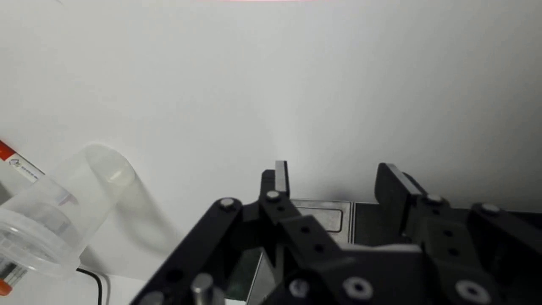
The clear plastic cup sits 0.269 m from the camera.
